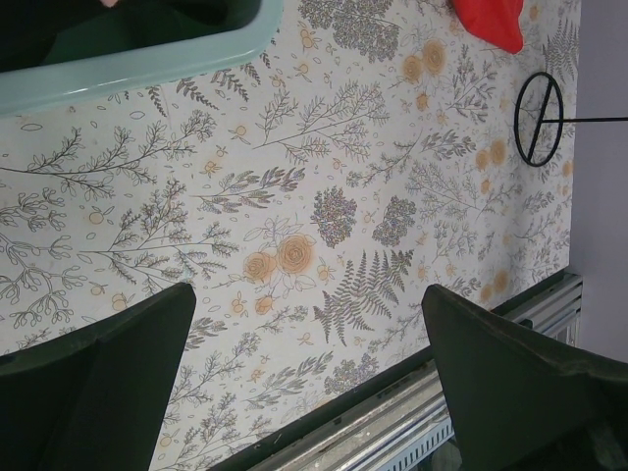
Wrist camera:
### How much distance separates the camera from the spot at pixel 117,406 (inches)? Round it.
4 inches

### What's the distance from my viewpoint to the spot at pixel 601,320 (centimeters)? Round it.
77 centimeters

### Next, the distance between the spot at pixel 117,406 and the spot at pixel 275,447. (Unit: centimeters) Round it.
37 centimeters

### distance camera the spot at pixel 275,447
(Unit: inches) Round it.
16 inches

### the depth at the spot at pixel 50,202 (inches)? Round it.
10 inches

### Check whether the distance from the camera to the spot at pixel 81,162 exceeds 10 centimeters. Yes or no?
yes

